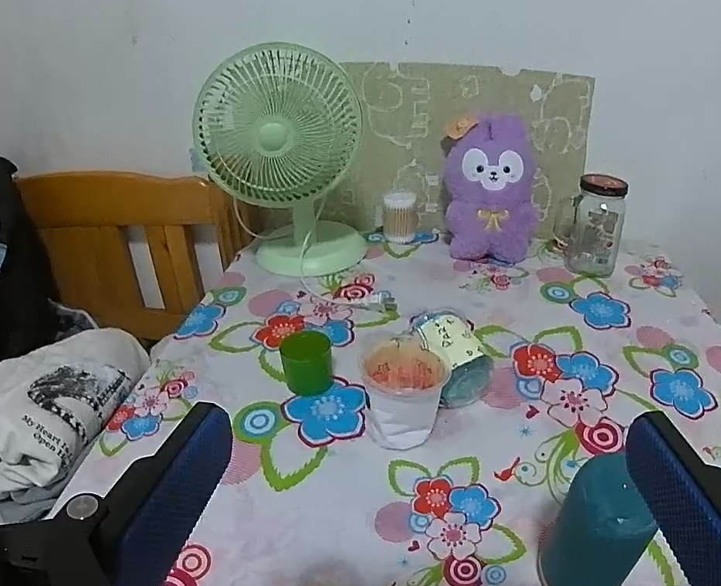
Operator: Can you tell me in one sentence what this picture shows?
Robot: A table with a flowery tablecloth holds a fan, a plush toy, a jar and some cups, with a gripper's jaws in the foreground.
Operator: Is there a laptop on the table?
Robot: No, there isn't.
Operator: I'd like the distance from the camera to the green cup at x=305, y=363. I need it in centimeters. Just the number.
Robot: 44.0
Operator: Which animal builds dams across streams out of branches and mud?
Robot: The beaver
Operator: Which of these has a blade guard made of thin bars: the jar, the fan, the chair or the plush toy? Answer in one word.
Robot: Fan
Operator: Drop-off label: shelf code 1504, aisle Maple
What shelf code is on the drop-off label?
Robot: 1504
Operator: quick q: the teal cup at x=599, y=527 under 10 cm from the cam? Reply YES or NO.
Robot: NO
